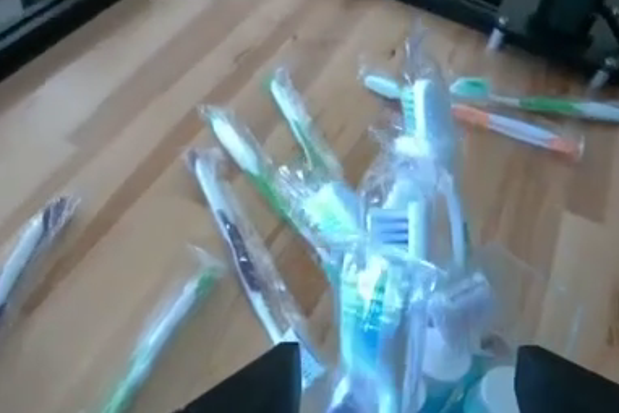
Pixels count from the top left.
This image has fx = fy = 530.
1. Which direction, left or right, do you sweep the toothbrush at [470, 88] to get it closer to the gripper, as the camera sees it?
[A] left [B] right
[A] left
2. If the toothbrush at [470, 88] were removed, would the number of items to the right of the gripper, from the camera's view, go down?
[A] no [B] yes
[B] yes
